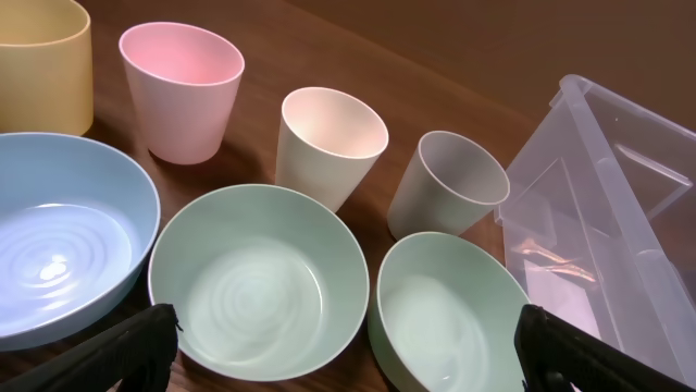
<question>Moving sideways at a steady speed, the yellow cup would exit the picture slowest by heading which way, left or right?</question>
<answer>right</answer>
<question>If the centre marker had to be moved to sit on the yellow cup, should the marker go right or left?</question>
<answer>left</answer>
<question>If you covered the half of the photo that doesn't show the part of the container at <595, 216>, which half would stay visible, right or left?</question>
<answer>right</answer>
